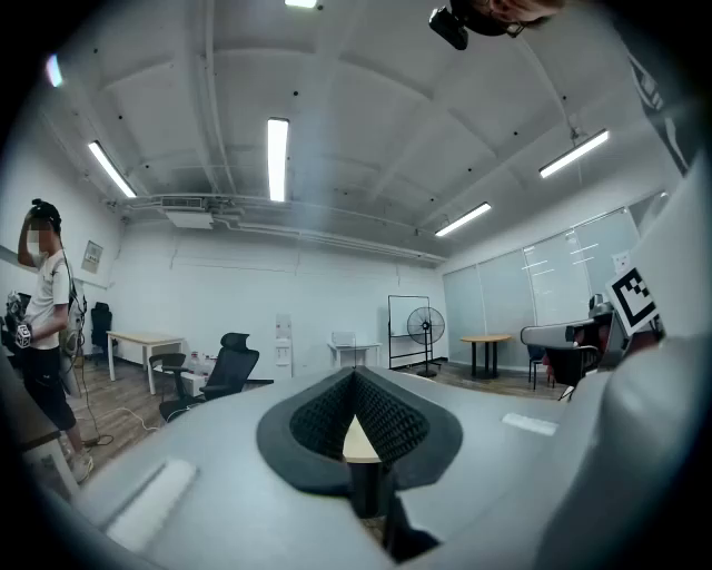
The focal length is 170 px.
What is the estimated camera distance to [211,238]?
2584 mm

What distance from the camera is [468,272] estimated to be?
358.3cm

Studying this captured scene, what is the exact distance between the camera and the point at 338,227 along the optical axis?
3.61m

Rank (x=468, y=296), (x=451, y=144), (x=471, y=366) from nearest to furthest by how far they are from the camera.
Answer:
1. (x=451, y=144)
2. (x=471, y=366)
3. (x=468, y=296)

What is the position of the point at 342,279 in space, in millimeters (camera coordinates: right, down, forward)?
(-269, -81, 3468)

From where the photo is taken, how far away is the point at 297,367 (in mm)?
2741

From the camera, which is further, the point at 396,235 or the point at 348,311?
the point at 396,235

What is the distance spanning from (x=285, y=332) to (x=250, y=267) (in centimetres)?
134.9

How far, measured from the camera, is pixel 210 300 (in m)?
2.39

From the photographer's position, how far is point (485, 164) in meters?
2.13

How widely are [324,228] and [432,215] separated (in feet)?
7.95

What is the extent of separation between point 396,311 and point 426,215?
231.0cm

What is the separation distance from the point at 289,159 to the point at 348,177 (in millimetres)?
1085

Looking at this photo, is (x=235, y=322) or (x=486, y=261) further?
(x=486, y=261)

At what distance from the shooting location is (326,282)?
3325mm

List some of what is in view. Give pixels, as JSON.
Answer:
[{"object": "table", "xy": [357, 442]}]

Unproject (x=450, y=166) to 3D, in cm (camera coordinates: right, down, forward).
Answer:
(169.6, -210.1, 239.7)

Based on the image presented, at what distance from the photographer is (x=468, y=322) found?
345.0cm
